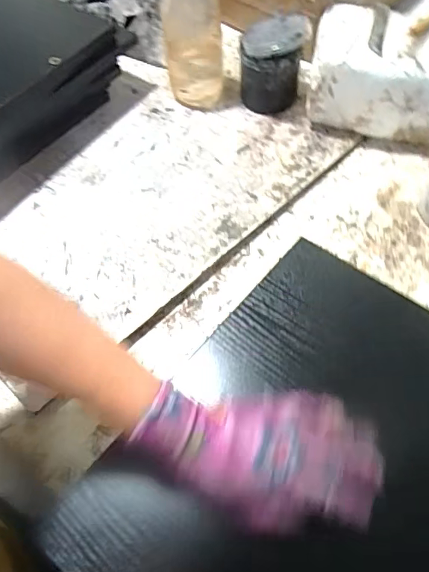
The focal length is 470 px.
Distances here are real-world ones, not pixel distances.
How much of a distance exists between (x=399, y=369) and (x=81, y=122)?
53.6cm

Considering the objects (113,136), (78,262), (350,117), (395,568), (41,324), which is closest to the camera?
(41,324)

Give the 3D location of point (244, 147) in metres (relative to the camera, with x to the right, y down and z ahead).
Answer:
(0.042, -0.175, 0.625)

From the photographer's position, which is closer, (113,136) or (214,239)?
(214,239)

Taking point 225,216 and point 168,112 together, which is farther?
point 168,112

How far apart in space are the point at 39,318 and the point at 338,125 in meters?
0.466

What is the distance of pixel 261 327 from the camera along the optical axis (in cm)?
45.7

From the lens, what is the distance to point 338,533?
0.465 metres

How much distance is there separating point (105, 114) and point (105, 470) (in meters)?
0.500

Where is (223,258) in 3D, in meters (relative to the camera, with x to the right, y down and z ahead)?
(0.013, -0.028, 0.540)

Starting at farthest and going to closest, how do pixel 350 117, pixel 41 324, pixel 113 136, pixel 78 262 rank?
pixel 113 136 > pixel 350 117 > pixel 78 262 > pixel 41 324

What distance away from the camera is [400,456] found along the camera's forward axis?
18.52 inches

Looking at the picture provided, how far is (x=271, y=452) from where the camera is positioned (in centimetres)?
34.7

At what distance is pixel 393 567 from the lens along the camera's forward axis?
433 mm

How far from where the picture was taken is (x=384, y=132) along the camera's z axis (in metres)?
0.607

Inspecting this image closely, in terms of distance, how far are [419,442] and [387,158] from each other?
1.179 ft

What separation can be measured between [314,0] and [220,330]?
47.7 cm

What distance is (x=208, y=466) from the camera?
13.39 inches

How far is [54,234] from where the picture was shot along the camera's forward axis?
22.31 inches

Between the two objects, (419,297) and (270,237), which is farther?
(270,237)

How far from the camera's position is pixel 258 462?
0.342m

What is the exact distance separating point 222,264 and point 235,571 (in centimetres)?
32.6

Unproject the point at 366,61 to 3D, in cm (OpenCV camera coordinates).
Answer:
(17.4, -25.1, 54.5)
